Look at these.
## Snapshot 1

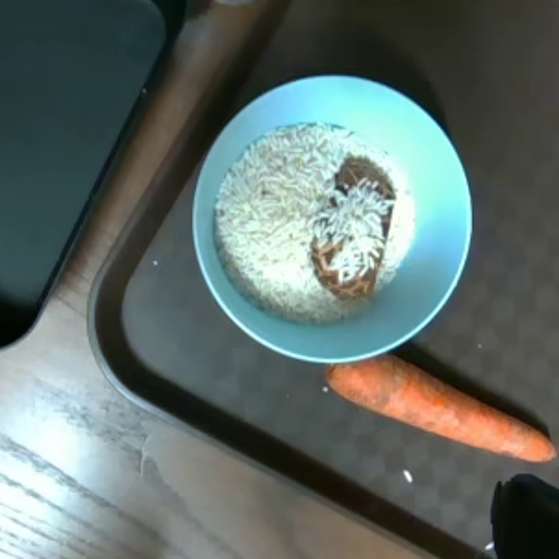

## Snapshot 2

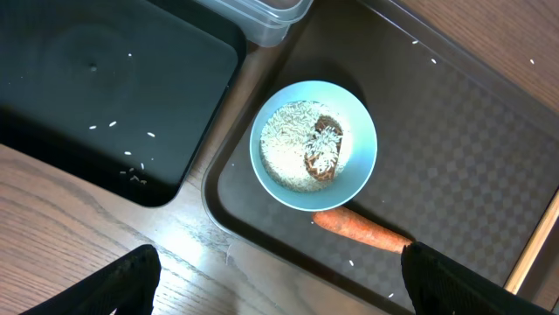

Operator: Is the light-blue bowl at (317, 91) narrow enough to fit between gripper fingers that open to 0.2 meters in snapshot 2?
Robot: Yes
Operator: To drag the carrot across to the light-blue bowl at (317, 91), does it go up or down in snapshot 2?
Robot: Up
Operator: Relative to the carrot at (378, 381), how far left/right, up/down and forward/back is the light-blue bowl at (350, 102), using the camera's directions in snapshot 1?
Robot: Left: 0.015 meters, up: 0.126 meters and back: 0.013 meters
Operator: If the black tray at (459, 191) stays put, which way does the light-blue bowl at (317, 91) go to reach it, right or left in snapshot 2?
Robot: Right
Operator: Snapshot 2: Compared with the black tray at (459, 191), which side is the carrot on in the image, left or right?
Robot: Left
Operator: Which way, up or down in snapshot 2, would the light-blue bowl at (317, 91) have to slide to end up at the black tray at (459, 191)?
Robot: Down
